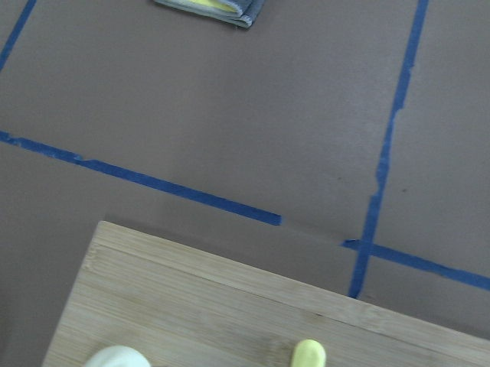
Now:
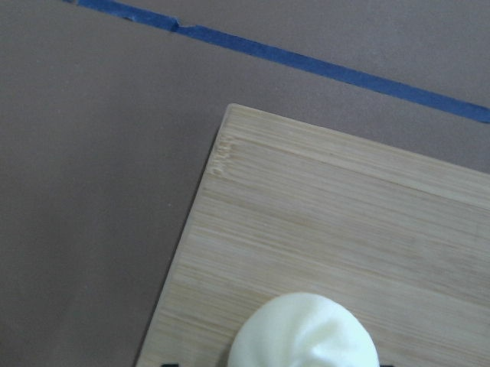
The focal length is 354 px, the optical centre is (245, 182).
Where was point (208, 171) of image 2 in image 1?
[82, 267]
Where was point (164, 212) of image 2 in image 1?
[63, 288]
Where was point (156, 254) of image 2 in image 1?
[56, 314]
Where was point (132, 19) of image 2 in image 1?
[52, 156]
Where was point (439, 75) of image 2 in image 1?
[247, 190]
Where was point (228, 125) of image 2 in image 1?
[96, 237]
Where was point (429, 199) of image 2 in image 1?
[213, 285]
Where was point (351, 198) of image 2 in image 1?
[164, 284]
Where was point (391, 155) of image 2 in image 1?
[194, 255]
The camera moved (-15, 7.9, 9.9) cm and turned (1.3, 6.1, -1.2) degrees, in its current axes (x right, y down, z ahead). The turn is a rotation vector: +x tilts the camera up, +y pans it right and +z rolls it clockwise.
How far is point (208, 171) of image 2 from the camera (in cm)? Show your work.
Match in image 1: (82, 267)
Lens distortion: small
With the camera's turn undone = (82, 267) rotated by (-1.3, -6.1, 1.2) degrees = (31, 277)
Parallax in x = 31 - 208 = -177 px
Pixels from centre = 31 - 245 = -214 px
Depth = (focal length * move right - pixels from centre * move ahead) / parallax = (354 * (-15) - (-214) * 9.9) / (-177) = (-5310 - (-2118.6)) / (-177) = -3191.4 / (-177) = 18.0 cm
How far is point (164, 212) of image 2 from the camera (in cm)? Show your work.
Match in image 1: (63, 288)
Lens distortion: small
With the camera's turn undone = (63, 288) rotated by (-1.3, -6.1, 1.2) degrees = (8, 299)
Parallax in x = 8 - 164 = -156 px
Pixels from centre = 8 - 245 = -237 px
Depth = (focal length * move right - pixels from centre * move ahead) / parallax = (354 * (-15) - (-237) * 9.9) / (-156) = (-5310 - (-2346.3)) / (-156) = -2963.7 / (-156) = 19.0 cm
